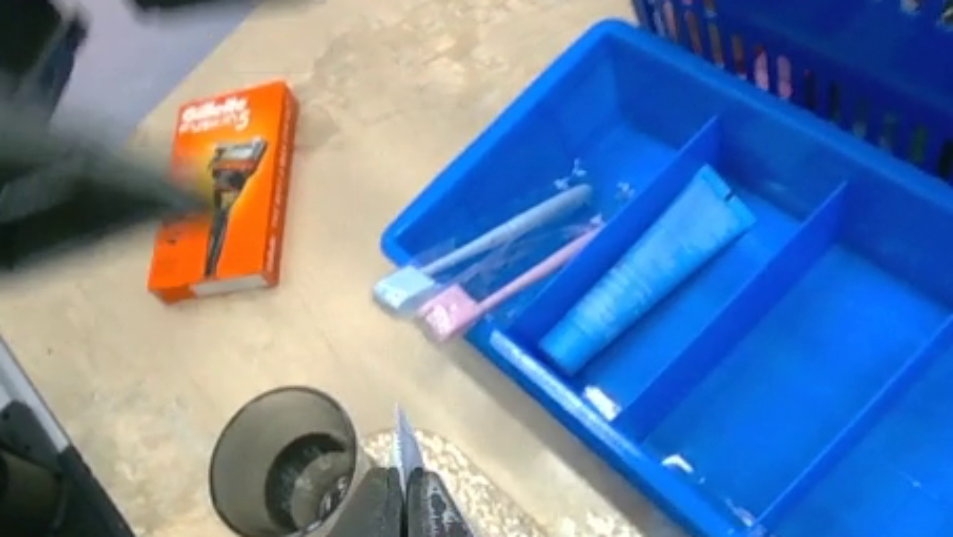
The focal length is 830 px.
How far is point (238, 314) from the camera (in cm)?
61.1
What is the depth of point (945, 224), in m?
0.387
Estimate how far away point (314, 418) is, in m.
0.450
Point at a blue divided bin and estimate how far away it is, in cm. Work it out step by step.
Pixel: (886, 510)
Edges: (645, 489), (920, 173)
Size in pixels = sqrt((920 - 645)**2 + (489 - 173)**2) = 419 px
Real size ~ 19.9 cm
Depth = focal length * real size / size in pixels = 830 * 19.9 / 419 = 39.4 cm
